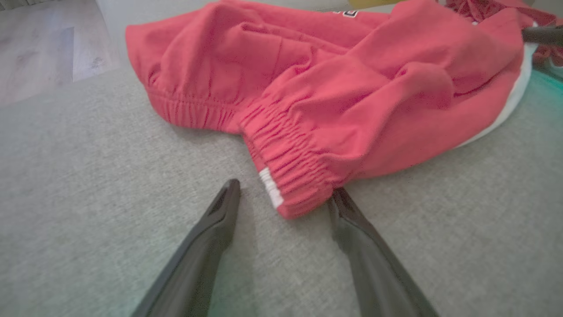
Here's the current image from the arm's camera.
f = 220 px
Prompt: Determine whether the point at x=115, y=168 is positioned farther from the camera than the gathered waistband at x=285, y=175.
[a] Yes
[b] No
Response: a

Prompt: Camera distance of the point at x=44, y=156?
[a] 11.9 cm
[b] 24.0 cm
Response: a

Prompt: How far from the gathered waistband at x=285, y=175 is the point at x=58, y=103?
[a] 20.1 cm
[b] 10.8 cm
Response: a

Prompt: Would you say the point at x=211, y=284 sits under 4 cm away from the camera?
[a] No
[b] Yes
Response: a

